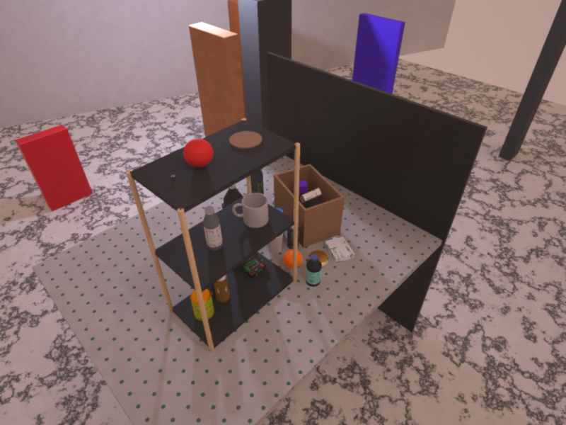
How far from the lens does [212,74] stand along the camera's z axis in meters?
2.65

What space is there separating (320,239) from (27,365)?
1761 mm

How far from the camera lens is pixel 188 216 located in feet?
6.45

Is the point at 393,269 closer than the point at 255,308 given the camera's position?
No

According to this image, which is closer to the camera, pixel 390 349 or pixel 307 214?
pixel 307 214

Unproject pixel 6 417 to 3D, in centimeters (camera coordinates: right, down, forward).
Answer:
(-137.0, 101.3, 194.0)

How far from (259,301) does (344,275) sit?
0.38 metres

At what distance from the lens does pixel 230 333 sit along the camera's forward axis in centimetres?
144.4

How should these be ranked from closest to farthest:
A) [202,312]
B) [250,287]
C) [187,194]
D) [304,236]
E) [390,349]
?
1. [187,194]
2. [202,312]
3. [250,287]
4. [304,236]
5. [390,349]

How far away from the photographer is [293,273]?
1611 millimetres

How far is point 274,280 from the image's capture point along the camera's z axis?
162.4cm

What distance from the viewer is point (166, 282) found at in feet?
5.37

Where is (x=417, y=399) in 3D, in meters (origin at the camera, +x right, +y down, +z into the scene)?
(0.682, 0.952, 1.997)

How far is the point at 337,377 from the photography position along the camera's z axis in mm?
2091

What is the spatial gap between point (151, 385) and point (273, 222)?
2.248 feet

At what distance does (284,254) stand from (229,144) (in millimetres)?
687

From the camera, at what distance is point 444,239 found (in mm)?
1811
